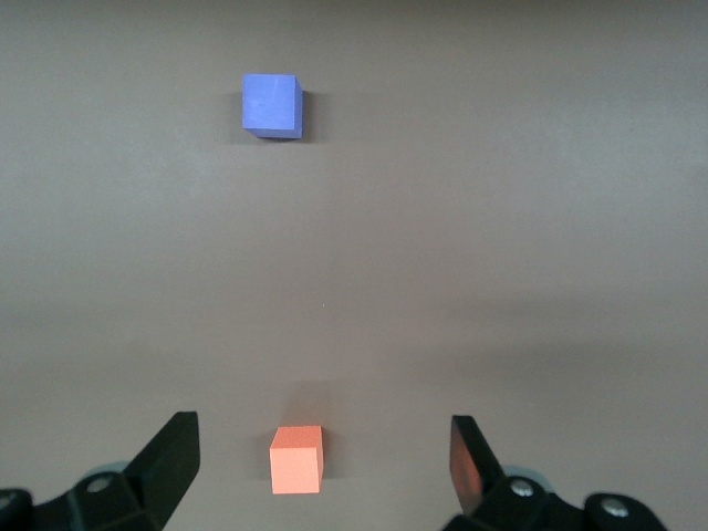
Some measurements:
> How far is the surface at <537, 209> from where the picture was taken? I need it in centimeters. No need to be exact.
55 centimeters
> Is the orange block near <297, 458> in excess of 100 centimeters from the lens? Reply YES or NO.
NO
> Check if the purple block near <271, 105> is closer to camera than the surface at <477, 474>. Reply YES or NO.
NO
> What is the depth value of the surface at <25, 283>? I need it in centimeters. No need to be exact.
56 centimeters
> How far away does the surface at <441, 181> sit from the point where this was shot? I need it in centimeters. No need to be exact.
55 centimeters
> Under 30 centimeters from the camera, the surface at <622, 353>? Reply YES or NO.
NO
